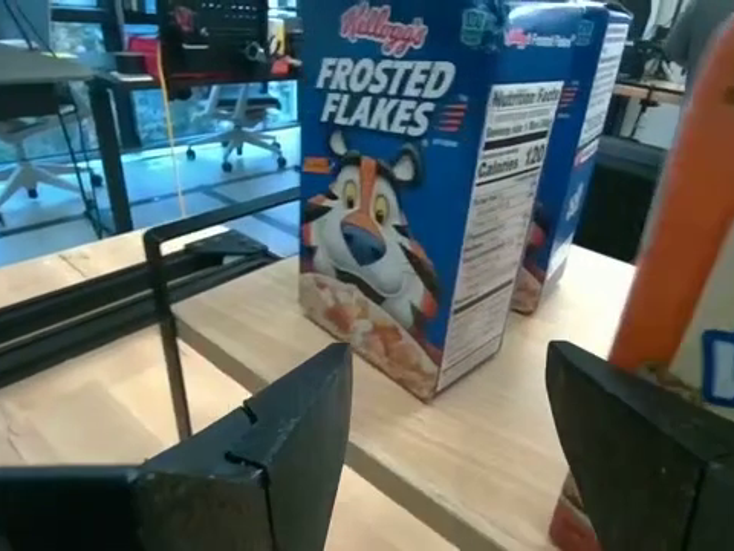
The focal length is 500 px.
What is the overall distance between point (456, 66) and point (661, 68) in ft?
10.451

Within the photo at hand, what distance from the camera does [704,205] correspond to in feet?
0.242

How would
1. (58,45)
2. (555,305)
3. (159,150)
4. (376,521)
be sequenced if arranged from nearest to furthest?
(555,305), (376,521), (58,45), (159,150)

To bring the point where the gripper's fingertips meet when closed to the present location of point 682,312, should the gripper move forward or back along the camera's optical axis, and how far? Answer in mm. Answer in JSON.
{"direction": "back", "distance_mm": 28}

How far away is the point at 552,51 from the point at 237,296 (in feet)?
0.506

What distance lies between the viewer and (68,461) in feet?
1.044

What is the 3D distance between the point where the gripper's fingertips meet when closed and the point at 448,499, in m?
0.050

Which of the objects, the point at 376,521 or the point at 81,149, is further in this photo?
the point at 81,149

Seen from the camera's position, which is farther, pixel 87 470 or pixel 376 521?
pixel 376 521

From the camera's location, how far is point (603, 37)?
15.8 cm

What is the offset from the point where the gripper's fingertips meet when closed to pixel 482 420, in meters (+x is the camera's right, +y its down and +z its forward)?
(0.018, 0.029, 0.051)

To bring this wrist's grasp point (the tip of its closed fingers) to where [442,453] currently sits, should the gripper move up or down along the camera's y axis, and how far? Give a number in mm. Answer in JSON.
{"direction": "down", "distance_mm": 35}

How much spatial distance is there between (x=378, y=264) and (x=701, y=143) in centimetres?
10.2

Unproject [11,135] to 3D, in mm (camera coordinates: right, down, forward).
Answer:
(-1843, -729, 2721)

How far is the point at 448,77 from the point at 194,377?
1.094 ft

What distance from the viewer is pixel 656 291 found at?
82 millimetres

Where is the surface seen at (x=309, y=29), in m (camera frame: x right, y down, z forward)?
(-0.017, -0.076, 0.154)

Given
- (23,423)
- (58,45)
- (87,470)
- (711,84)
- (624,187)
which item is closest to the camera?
(87,470)

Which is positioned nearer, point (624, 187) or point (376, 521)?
point (376, 521)

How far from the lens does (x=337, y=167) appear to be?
0.162 metres

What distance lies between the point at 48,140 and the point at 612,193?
3012 millimetres

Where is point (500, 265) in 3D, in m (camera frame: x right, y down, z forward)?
(0.043, -0.003, 0.157)

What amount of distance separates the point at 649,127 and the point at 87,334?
317.9 cm

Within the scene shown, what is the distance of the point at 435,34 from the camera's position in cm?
12.2

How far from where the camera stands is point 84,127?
2742 millimetres

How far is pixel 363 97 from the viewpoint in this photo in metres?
0.146

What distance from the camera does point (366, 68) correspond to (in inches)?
5.58
